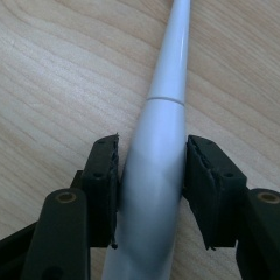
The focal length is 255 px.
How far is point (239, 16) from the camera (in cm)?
12.7
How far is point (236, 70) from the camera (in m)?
0.12
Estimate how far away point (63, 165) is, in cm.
11.2
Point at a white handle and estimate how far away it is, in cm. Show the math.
Pixel: (159, 169)
Edges: (132, 137), (184, 147)
Apparent span = sqrt((184 - 132)^2 + (147 - 137)^2) = 53 px
Real span: about 1.8 cm
Distance from the camera = focal length * real span / apparent span = 255 * 1.8 / 53 = 8.7 cm
